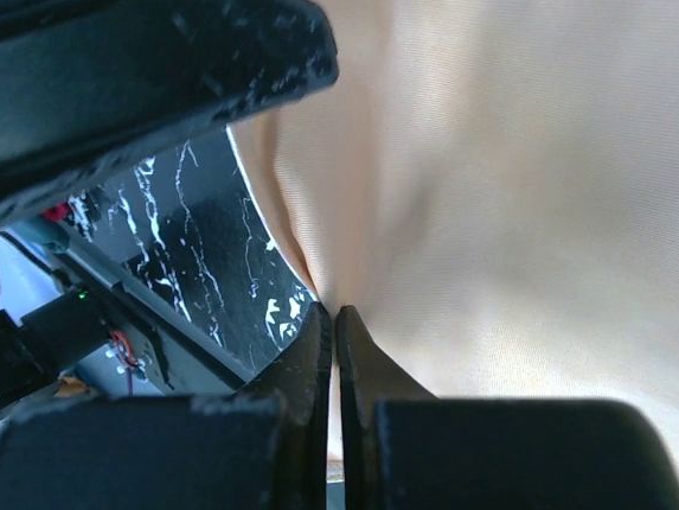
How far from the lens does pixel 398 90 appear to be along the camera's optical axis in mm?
128

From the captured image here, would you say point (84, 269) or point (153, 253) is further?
point (84, 269)

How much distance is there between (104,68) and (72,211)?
14.99 inches

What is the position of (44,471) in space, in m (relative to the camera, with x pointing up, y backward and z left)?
(-0.015, -0.031, 0.020)

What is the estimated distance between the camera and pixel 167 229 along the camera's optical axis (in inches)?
11.38

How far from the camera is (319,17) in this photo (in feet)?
0.253

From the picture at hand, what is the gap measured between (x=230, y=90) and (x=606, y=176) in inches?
3.50

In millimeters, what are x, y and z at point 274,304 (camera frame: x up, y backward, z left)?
(-26, -248, 35)

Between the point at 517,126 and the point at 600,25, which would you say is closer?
the point at 600,25

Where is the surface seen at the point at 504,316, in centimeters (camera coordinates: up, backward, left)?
(-1.9, -14.7, -5.2)

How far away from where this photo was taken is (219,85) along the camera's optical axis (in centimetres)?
7.6

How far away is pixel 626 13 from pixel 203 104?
0.281 feet

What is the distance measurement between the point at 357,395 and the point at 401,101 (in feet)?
0.282

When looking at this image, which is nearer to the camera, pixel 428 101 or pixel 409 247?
pixel 428 101

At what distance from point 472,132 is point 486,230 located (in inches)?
1.16

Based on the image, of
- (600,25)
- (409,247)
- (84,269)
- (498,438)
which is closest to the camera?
(498,438)

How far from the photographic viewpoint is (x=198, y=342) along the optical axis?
1.209 feet

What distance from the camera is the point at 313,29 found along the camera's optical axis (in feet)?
0.254

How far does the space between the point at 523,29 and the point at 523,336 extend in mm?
89

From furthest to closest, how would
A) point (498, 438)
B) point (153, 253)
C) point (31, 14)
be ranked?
point (153, 253) → point (31, 14) → point (498, 438)

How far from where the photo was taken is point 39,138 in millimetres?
72

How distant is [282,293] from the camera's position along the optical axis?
0.237 meters

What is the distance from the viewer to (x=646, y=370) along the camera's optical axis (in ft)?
0.415
